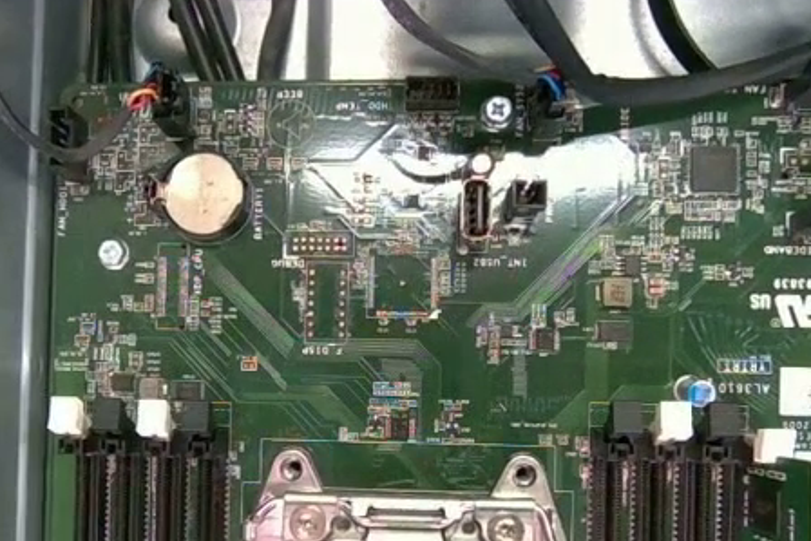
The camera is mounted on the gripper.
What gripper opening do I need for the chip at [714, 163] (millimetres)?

11

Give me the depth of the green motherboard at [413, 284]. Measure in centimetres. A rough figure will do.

17

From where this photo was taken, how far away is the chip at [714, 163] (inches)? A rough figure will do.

7

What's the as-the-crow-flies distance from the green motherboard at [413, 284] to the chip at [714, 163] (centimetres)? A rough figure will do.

8

